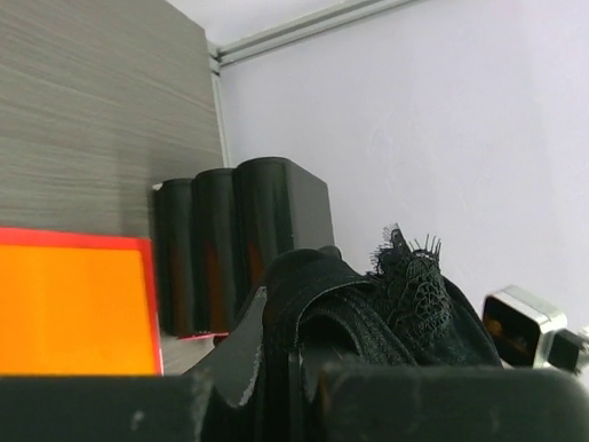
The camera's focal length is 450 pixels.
Question: For this image, determine the depth of pixel (544, 231).
Options: 17.7 inches | 26.7 inches | 40.2 inches | 60.6 inches
Answer: 26.7 inches

Question: For this image, determine the depth of pixel (48, 15).
Options: 18.5 inches | 51.1 inches | 85.0 inches | 30.7 inches
Answer: 18.5 inches

Question: For this image, determine the depth of pixel (85, 198).
Options: 8.5 inches | 18.5 inches
Answer: 18.5 inches

Question: For this image, determine the depth of pixel (192, 2).
Options: 39.1 inches | 27.8 inches | 54.9 inches | 77.1 inches
Answer: 27.8 inches

Question: For this image, determine the depth of pixel (248, 164).
Options: 20.3 inches | 39.7 inches
Answer: 20.3 inches

Question: For this image, determine the depth of pixel (501, 77).
Options: 52.4 inches | 27.8 inches | 14.8 inches | 98.5 inches
Answer: 27.8 inches

